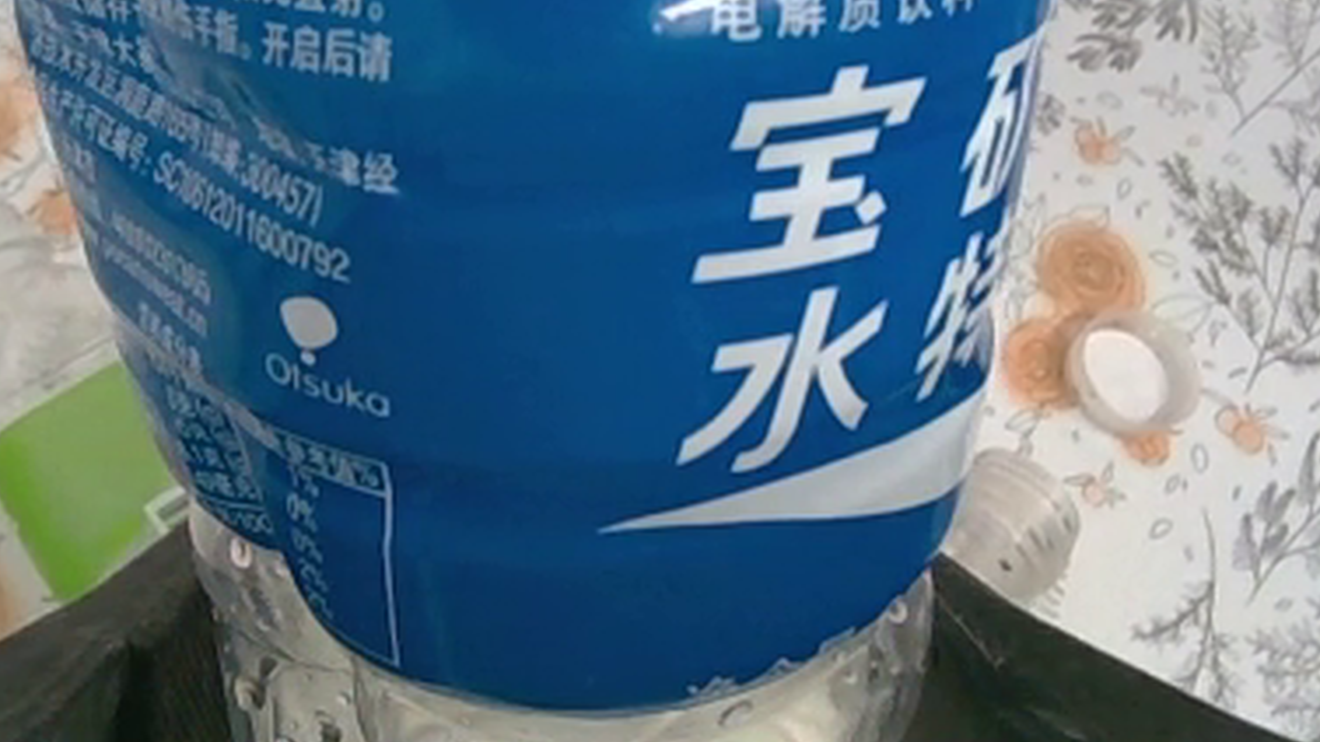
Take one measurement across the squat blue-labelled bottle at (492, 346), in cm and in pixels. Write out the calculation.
Physical span ~ 5.4 cm
Endpoints: (124, 346), (992, 346)
Span in pixels = 992 - 124 = 868 px
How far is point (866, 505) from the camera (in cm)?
8.0
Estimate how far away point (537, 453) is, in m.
0.071
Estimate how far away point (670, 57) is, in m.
0.061
